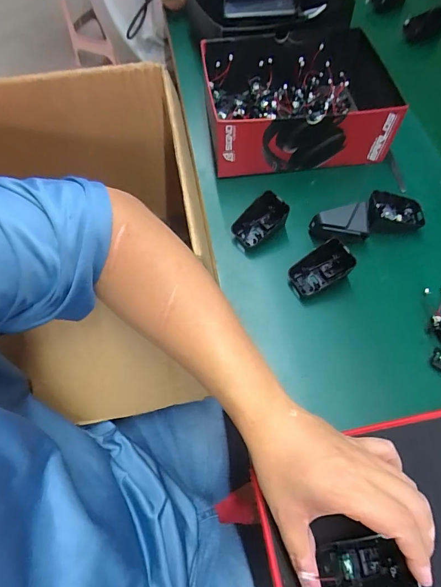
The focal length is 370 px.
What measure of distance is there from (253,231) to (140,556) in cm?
36.7

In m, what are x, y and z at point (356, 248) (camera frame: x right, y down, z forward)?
(0.165, -0.055, 0.444)

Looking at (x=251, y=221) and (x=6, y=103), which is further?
(x=6, y=103)

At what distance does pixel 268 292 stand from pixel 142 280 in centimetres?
18.5

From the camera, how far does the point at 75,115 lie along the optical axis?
22.79 inches

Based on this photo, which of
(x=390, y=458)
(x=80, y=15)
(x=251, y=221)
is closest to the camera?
(x=390, y=458)

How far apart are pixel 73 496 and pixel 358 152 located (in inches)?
20.12

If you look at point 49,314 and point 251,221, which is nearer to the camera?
point 49,314

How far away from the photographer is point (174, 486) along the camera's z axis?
1.442 feet

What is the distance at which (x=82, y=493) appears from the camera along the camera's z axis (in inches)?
13.52

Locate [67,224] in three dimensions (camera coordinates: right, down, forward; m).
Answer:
(-0.119, -0.054, 0.287)

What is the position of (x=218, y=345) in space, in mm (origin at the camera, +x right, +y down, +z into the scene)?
(-2, 45, 321)

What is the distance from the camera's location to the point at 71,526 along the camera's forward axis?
31.3 centimetres

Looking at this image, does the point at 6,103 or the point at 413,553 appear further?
the point at 6,103

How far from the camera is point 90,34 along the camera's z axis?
1.530 metres

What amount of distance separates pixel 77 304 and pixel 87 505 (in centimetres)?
18.2

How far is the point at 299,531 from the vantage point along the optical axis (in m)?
0.288

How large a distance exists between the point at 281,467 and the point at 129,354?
211 millimetres

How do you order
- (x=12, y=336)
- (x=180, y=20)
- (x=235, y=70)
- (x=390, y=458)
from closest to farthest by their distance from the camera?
(x=390, y=458), (x=12, y=336), (x=235, y=70), (x=180, y=20)

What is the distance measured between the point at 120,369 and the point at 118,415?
0.211 feet

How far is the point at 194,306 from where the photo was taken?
1.049 feet

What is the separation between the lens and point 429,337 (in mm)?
396

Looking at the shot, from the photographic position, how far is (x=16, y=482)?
277mm
